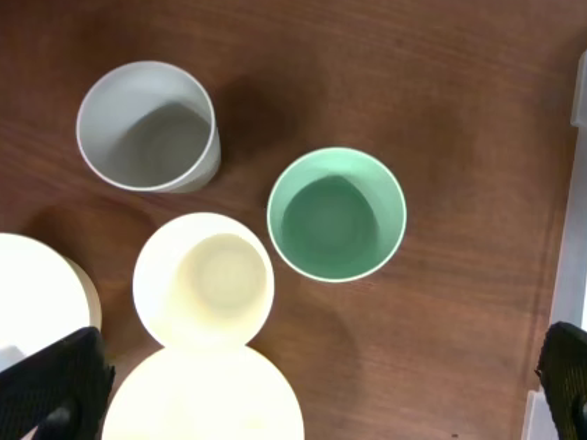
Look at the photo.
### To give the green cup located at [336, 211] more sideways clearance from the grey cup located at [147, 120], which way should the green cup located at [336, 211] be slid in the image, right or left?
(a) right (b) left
(a) right

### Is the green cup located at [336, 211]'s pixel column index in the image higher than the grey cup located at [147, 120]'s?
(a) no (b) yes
(b) yes

